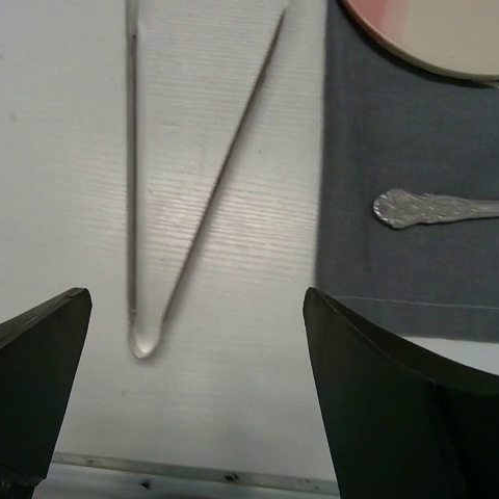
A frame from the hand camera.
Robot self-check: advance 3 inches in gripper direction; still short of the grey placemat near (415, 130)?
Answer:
Yes
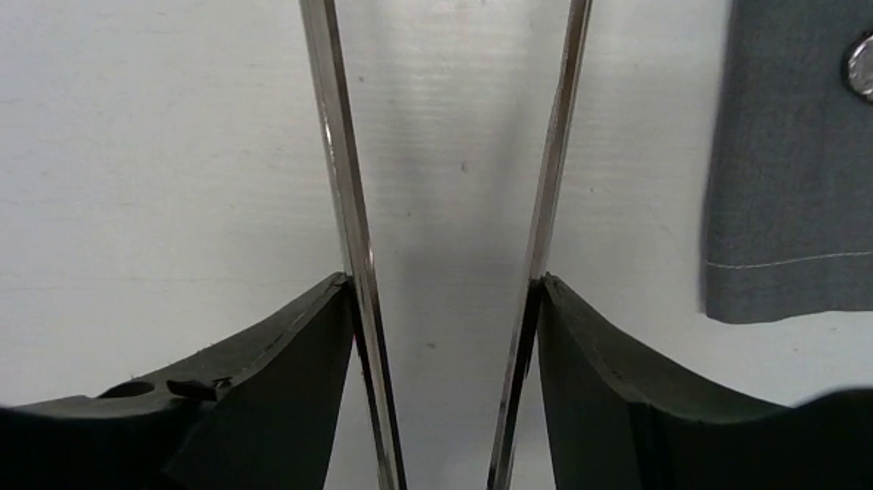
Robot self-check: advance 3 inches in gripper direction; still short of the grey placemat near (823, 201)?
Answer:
No
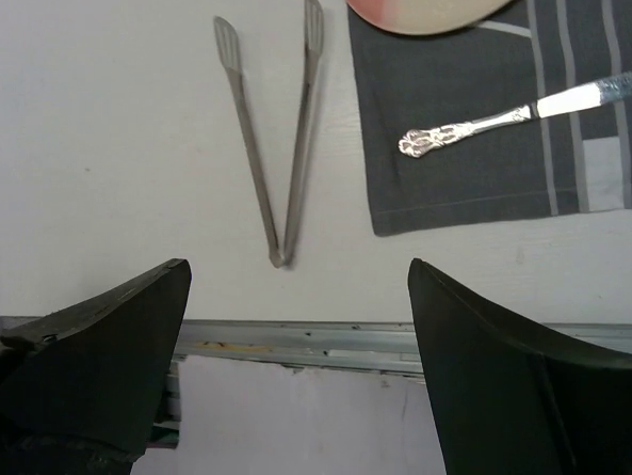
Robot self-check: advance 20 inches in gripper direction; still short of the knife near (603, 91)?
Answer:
No
